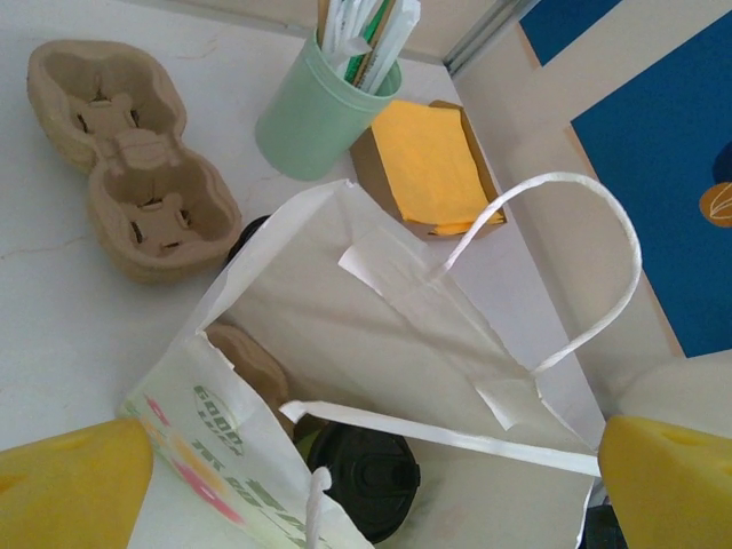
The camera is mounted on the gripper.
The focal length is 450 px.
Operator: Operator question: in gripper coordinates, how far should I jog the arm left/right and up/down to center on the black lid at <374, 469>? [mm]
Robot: Right: 3 mm, then down: 187 mm.
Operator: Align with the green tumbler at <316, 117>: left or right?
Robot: Left.
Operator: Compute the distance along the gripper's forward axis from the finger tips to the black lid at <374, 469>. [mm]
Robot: Roughly 154 mm.
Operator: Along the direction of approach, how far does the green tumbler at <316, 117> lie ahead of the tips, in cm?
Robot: Roughly 41.6 cm.
